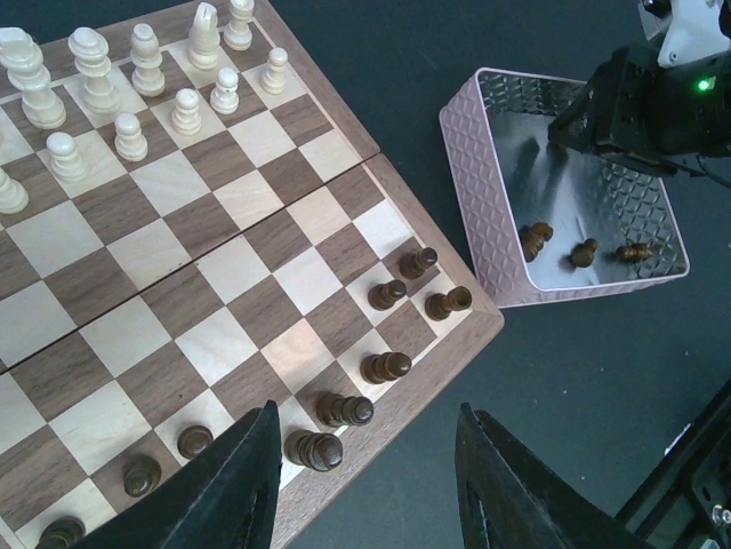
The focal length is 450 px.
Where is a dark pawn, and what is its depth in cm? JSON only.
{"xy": [315, 451], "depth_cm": 18.7}
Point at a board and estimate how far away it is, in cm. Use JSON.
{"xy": [138, 220], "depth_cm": 23.1}
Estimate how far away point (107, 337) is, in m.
0.21
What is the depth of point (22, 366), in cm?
19.6
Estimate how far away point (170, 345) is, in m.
0.22
